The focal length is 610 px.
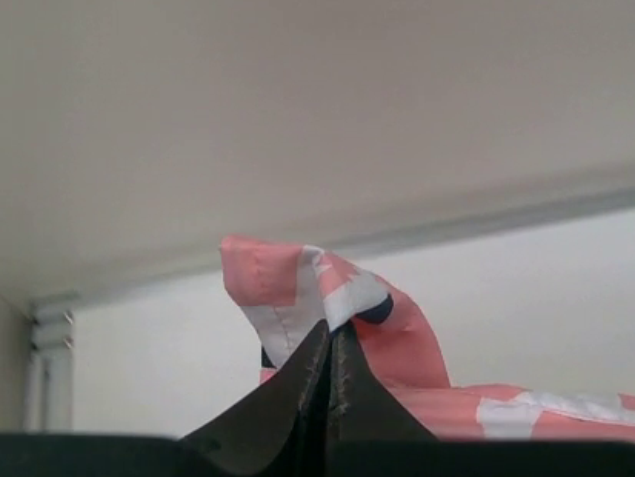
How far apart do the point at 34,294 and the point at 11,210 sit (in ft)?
0.533

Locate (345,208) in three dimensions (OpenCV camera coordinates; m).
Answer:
(0.029, -0.030, 0.622)

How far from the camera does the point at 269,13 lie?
1.310 ft

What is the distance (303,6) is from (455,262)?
365mm

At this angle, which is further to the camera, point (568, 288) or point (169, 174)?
point (568, 288)

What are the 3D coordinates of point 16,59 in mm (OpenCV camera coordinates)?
(-192, -114, 401)

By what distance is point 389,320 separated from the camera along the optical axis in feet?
0.528

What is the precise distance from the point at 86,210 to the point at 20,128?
0.114 metres

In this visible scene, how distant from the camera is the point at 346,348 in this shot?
12.0cm

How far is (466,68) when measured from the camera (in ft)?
1.552

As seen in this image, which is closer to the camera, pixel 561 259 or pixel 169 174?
pixel 169 174

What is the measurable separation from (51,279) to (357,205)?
0.327 m

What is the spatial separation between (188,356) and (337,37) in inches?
14.54

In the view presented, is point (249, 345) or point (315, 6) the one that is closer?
point (315, 6)

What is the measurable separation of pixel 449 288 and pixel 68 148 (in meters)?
0.399

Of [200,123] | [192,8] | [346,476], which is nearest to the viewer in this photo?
[346,476]

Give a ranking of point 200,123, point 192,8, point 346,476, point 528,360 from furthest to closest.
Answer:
point 528,360
point 200,123
point 192,8
point 346,476

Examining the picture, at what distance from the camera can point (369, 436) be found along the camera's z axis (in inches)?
3.06

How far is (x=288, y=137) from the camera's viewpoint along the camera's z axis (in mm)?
511

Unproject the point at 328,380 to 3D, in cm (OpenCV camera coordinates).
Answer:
(0.2, 2.5, 10.5)

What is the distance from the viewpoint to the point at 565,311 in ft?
2.069

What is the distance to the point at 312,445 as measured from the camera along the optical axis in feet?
0.244

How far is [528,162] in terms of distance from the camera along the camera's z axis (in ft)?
1.985
